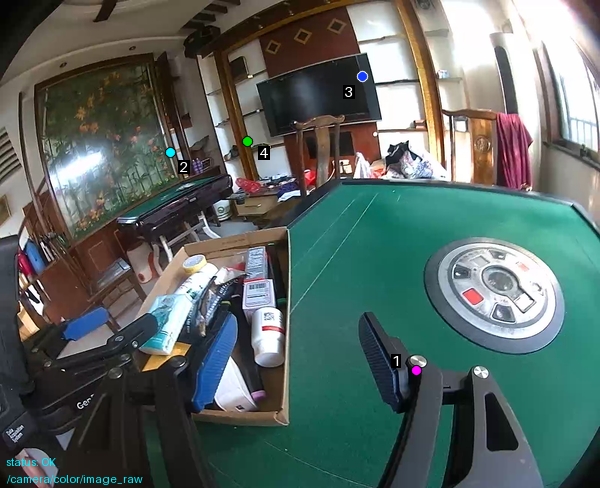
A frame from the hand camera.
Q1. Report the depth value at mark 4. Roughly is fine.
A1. 2.7 meters

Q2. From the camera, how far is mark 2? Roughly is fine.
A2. 2.7 meters

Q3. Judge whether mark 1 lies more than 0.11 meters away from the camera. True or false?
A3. False

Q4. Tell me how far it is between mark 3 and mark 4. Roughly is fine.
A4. 1.6 meters

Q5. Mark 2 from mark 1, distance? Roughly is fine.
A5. 3.6 meters

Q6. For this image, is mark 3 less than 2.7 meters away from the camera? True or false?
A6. True

